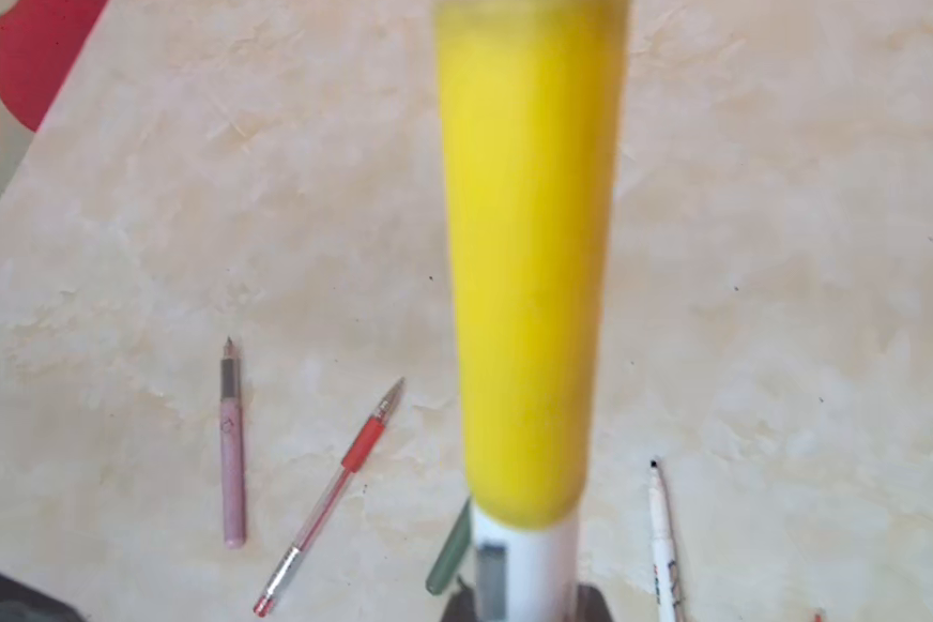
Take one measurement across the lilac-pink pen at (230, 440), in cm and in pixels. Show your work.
Real size ~ 12.3 cm
Edges: (228, 338), (234, 547)
Apparent size = sqrt((234 - 228)**2 + (547 - 338)**2) = 209 px
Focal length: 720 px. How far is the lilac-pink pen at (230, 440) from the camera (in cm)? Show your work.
Distance from the camera = focal length * real size / apparent size = 720 * 12.3 / 209 = 42.4 cm
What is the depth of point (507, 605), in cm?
6.6
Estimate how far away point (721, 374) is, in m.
0.352
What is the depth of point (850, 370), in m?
0.331
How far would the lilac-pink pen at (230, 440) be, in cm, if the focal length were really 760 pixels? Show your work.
Distance from the camera = focal length * real size / apparent size = 760 * 12.3 / 209 = 44.7 cm
